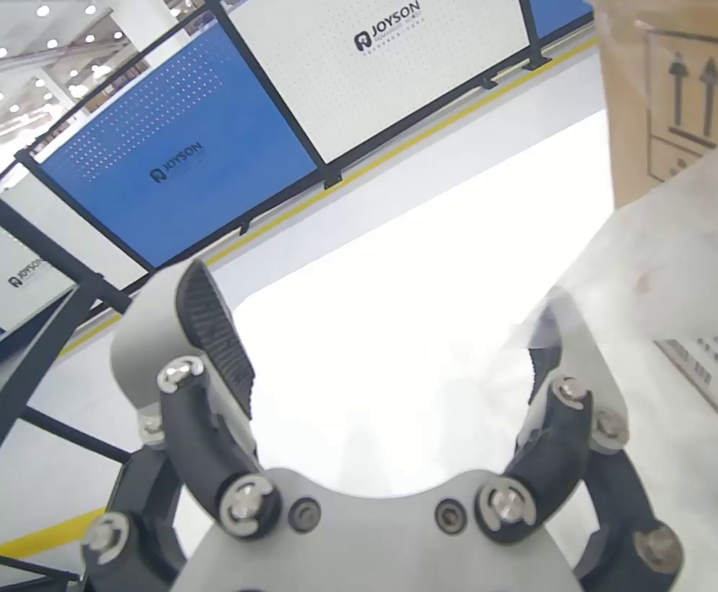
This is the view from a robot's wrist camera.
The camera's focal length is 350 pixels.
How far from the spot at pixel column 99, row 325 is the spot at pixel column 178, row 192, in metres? 1.230 metres.
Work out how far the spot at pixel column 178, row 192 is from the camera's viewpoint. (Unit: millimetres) 2296 millimetres.
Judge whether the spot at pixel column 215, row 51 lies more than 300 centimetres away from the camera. No.
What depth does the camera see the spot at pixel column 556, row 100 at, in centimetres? 152.0 centimetres.
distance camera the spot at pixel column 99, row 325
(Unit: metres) 2.645 metres.
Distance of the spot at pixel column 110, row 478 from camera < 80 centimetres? No.
